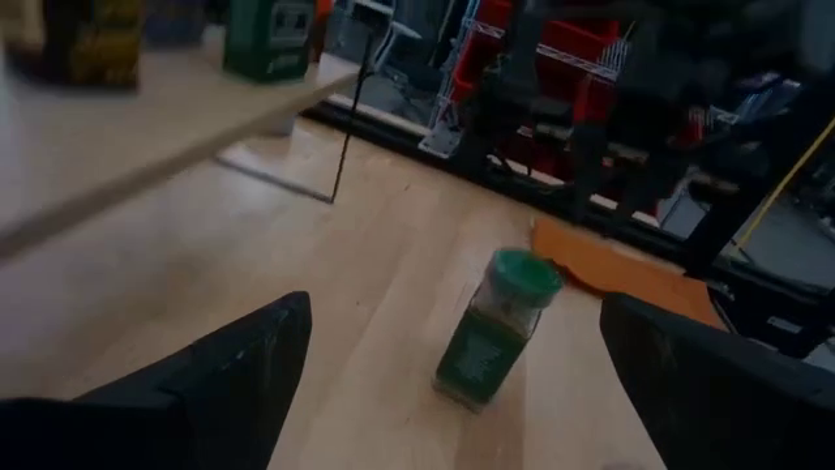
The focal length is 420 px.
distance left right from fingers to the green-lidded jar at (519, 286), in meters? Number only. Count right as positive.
0.046
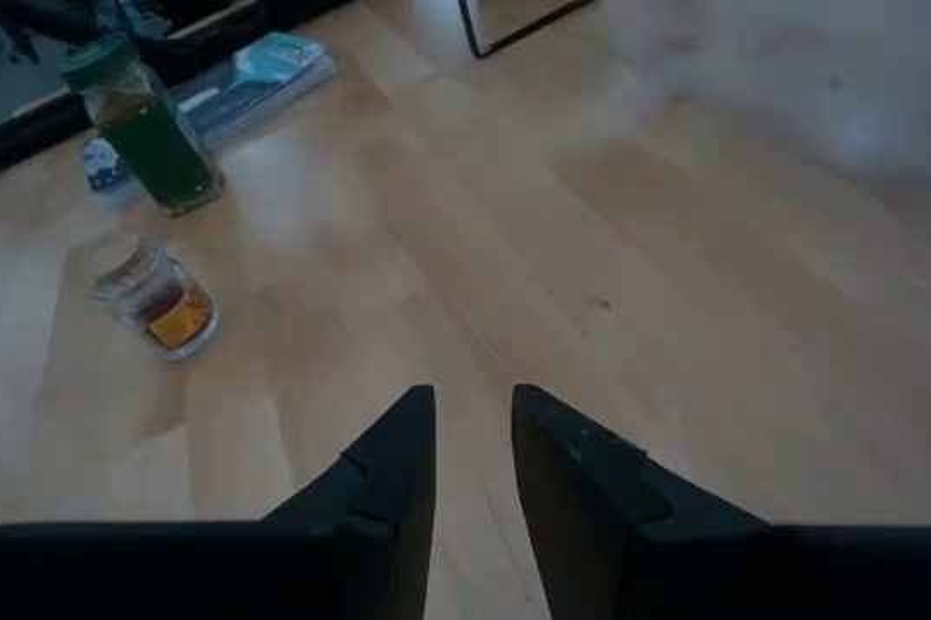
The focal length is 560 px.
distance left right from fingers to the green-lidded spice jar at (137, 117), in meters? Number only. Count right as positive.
-0.183
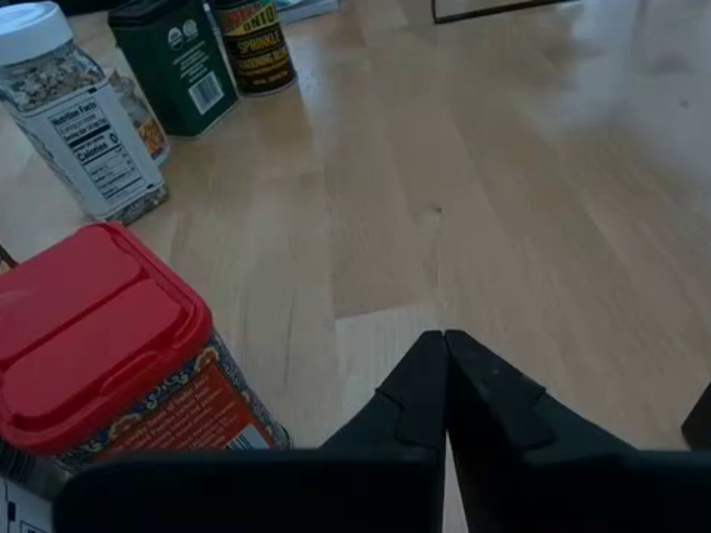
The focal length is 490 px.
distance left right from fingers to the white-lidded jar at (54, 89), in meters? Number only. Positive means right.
-0.172
